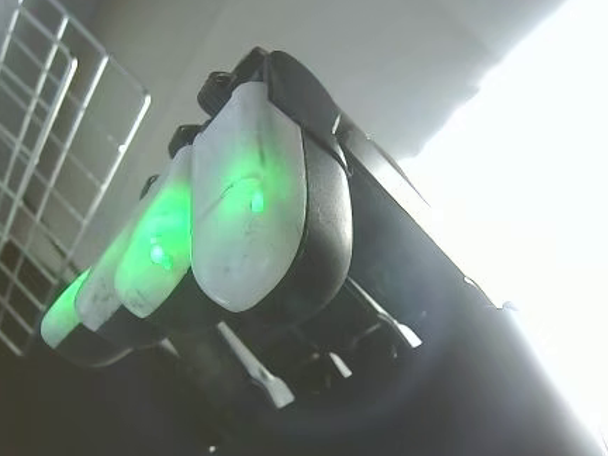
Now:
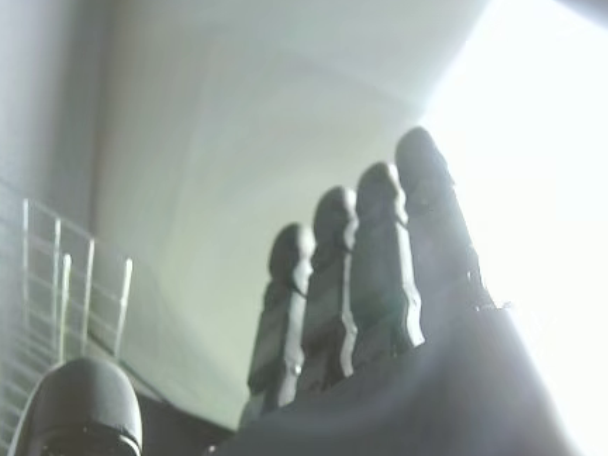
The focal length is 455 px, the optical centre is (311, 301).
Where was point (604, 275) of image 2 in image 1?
[595, 290]
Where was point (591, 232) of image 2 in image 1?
[601, 244]
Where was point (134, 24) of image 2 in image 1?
out of view
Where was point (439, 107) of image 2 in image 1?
[511, 63]
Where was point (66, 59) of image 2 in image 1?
out of view
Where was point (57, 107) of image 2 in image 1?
out of view
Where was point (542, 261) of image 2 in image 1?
[545, 259]
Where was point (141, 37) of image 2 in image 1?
out of view
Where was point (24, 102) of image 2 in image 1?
out of view
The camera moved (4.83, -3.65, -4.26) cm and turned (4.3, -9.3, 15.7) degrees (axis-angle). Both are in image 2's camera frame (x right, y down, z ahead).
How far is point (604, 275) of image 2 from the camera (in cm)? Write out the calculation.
Same point in image 1: (595, 290)
Lens distortion: small
Without the rotation = (595, 290) rotated by (-4.3, 9.3, -15.7) degrees = (696, 228)
Shift in x = 696 − 604 = 92 px
Pixels from centre = 696 − 311 = 385 px
Depth = (focal length × move right − pixels from centre × move ahead) ÷ shift = (455 × 4.83 − 385 × (-4.26)) ÷ 92 = (2197.65 − (-1640.1)) ÷ 92 = 3837.75 ÷ 92 = 41.7 cm
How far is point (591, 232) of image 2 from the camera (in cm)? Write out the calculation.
Same point in image 1: (601, 244)
Lens distortion: small
Without the rotation = (601, 244) rotated by (-4.3, 9.3, -15.7) degrees = (686, 178)
Shift in x = 686 − 591 = 95 px
Pixels from centre = 686 − 311 = 375 px
Depth = (focal length × move right − pixels from centre × move ahead) ÷ shift = (455 × 4.83 − 375 × (-4.26)) ÷ 95 = (2197.65 − (-1597.5)) ÷ 95 = 3795.15 ÷ 95 = 39.9 cm
